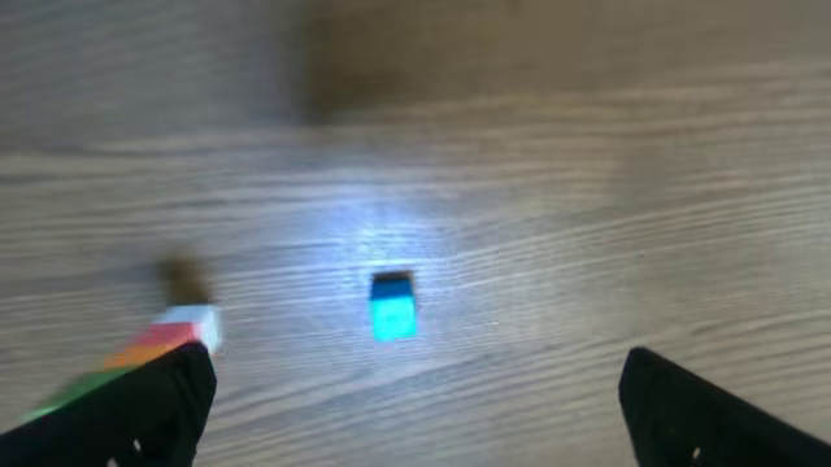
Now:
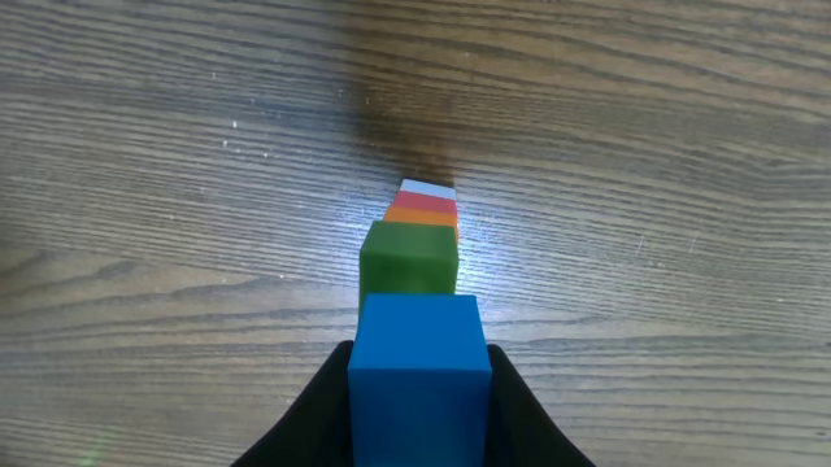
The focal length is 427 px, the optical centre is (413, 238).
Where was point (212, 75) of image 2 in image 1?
out of view
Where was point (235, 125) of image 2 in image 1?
[20, 300]
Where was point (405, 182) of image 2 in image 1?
[168, 310]
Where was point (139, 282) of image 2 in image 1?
out of view
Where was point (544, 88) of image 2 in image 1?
[248, 219]
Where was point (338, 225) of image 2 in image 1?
hidden
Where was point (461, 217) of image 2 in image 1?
[224, 325]
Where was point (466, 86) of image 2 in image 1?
[190, 231]
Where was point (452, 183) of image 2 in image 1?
[207, 302]
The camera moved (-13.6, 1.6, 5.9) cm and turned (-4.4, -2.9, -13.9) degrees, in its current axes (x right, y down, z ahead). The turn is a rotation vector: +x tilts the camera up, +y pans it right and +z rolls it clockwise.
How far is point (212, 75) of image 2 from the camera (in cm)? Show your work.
Same point in image 1: out of view, so can't triangulate
Depth ≈ 19.8 cm
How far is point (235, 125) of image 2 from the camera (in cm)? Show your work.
Same point in image 1: (20, 300)
Lens distortion: small
With the camera's turn undone = (20, 300) rotated by (4.4, 2.9, 13.9) degrees = (59, 176)
Shift in x = 59 − 235 = -176 px
Pixels from centre = 59 − 413 = -354 px
Depth = (focal length × move right − pixels from centre × move ahead) / shift = (427 × (-13.6) − (-354) × 5.9) / (-176) = (-5807.2 − (-2088.6)) / (-176) = -3718.6 / (-176) = 21.1 cm
